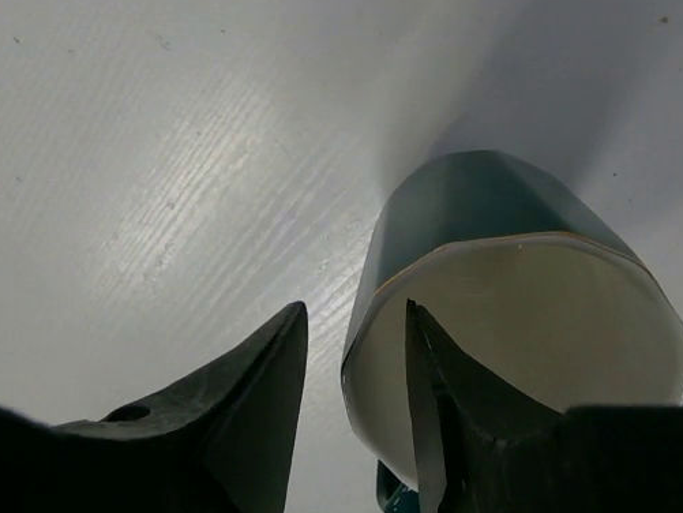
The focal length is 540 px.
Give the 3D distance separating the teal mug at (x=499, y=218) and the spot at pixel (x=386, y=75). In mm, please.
approximately 106 mm
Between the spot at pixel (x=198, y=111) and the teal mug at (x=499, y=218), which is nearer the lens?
the teal mug at (x=499, y=218)
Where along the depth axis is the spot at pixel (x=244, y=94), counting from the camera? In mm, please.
approximately 216 mm
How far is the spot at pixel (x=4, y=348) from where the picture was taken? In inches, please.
approximately 11.2 in
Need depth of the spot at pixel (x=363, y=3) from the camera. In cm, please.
approximately 19.6 cm
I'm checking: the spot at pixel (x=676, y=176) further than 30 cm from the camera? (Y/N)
N
